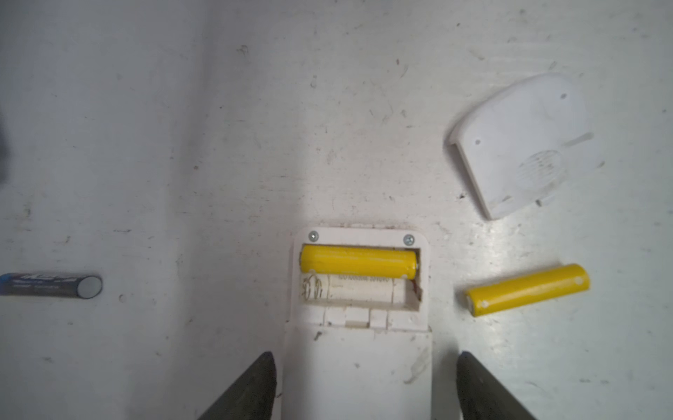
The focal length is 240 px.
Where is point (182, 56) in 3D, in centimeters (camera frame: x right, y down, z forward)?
(-8.6, -7.8, 11.3)

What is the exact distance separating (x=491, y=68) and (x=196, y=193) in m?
0.141

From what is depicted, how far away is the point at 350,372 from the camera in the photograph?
85 millimetres

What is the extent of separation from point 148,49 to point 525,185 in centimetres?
18.2

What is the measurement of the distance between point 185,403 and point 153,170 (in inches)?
4.02

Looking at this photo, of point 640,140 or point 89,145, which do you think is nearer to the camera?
point 640,140

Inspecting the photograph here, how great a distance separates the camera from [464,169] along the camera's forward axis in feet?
0.326

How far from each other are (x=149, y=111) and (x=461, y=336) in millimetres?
172

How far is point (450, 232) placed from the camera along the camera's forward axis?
0.326ft

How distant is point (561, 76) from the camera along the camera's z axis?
0.299 ft

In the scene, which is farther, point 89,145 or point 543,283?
point 89,145

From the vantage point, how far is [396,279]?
0.094m

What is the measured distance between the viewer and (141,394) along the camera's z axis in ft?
0.360

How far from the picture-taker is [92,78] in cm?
11.7

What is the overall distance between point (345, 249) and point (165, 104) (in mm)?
111

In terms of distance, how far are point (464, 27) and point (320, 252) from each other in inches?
4.26

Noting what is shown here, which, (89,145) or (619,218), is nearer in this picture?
(619,218)

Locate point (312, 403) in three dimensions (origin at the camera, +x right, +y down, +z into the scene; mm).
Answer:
(-18, 58, 85)

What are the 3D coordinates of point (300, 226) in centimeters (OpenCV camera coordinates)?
(-2.7, -0.1, 10.5)

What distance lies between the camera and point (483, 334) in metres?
0.097

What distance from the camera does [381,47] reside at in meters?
0.104
